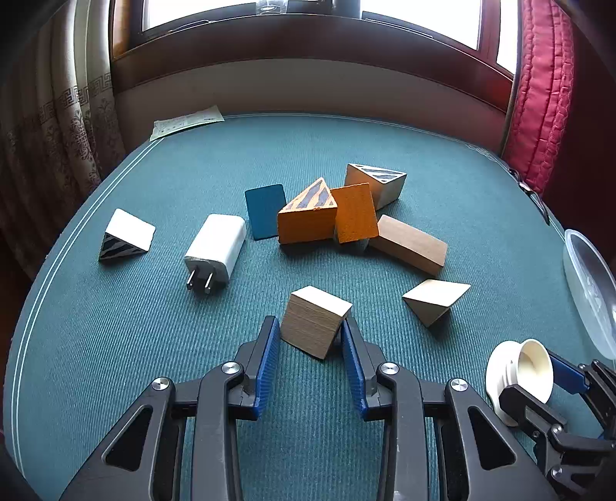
**Suppose a robot drags the pale wedge at (437, 301) a little to the right. Relative to the image, is that away from the centre or toward the centre?**
away from the centre

**Which side of the image centre has room free of the brown block at (412, 245), left or right?**
left

**Putting the plain wooden block at (315, 326) into the spot the pale wedge at (437, 301) currently occupies means moving it which way in the image, right or left?**
right

**A curtain drawn across the picture starting from the right side would cover which first, the white charger at (218, 249) or the plain wooden block at (315, 326)?**
the plain wooden block

**If this image had been mistakenly mirrored left-to-right, on which side of the brown block at (412, 245) would the white charger at (218, 249) appear, left or right?**
right

